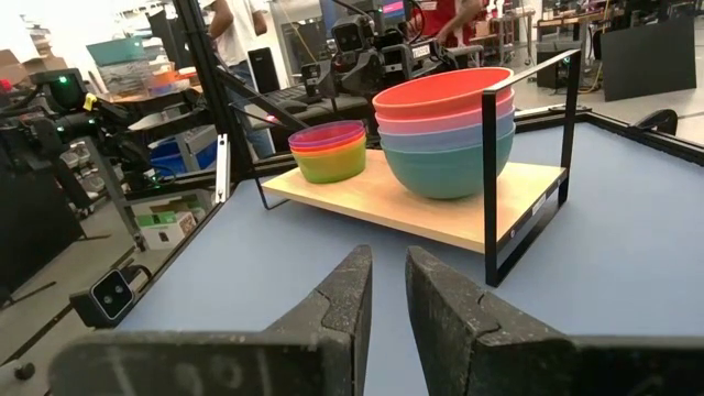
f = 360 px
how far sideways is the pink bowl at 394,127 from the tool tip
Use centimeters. Right 2.7 cm.
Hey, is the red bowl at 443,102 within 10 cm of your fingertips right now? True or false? False.
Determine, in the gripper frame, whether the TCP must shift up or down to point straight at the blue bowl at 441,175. Down.
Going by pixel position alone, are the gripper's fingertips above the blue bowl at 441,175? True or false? False.
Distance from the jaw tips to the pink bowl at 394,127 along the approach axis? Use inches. Roughly 10.4 in.
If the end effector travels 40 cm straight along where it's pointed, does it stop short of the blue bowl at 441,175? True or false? False.
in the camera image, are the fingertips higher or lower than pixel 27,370 Higher.
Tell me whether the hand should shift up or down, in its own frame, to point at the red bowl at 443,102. Up.
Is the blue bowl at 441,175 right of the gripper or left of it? Right.
